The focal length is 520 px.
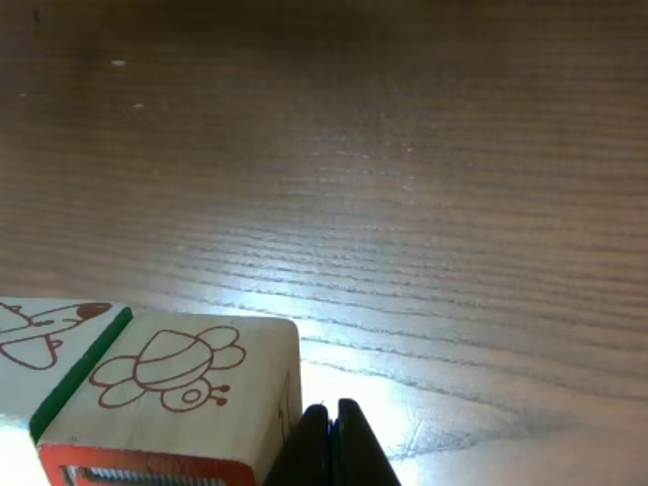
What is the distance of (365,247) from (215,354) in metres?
0.118

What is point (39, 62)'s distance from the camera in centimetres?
20.6

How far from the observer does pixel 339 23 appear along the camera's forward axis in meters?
0.188

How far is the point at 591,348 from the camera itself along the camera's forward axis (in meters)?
0.197

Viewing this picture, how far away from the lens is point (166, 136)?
20.4 cm

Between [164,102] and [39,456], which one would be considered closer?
[39,456]

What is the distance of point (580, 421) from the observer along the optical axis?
202 mm

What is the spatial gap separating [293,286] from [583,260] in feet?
0.362

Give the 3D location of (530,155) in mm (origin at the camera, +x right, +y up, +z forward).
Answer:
(75, 31, 187)

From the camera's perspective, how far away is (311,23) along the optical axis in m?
0.189

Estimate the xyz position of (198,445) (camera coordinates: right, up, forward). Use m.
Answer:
(-0.018, -0.028, 0.072)

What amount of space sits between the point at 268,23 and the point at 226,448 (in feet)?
0.534

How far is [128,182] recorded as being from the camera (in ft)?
0.689

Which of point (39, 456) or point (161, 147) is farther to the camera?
point (161, 147)

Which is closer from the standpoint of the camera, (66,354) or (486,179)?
(66,354)

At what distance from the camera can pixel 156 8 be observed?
19.6 cm

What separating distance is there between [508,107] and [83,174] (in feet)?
0.551

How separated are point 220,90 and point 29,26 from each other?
0.082 metres

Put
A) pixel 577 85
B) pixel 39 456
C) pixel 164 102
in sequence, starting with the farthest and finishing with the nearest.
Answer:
pixel 164 102 → pixel 577 85 → pixel 39 456

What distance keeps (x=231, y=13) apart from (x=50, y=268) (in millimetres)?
131

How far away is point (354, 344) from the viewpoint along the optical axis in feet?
0.687

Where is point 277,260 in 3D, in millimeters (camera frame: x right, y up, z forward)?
(-19, -7, 208)

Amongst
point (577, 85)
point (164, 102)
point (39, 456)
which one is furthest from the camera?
point (164, 102)
